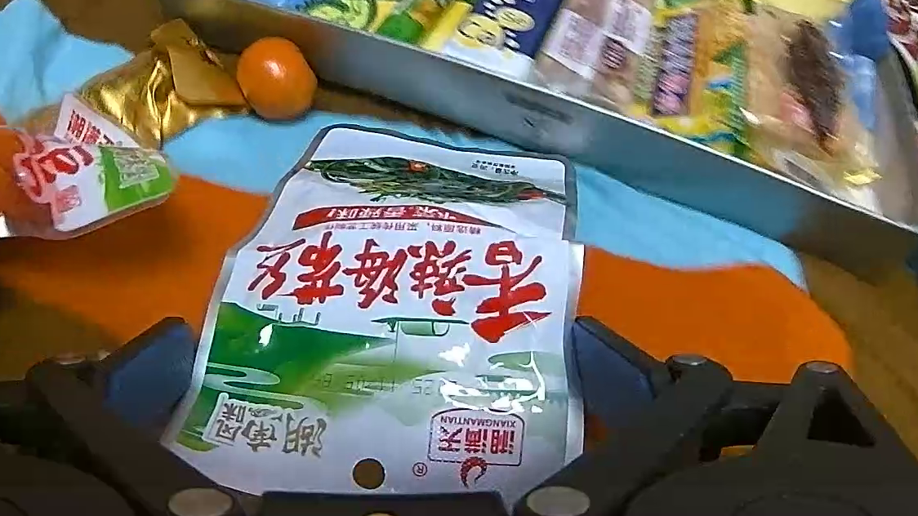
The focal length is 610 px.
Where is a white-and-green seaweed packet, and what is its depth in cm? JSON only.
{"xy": [397, 295], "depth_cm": 12.9}
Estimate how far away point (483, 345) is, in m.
0.119
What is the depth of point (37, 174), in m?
0.143
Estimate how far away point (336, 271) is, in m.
0.136
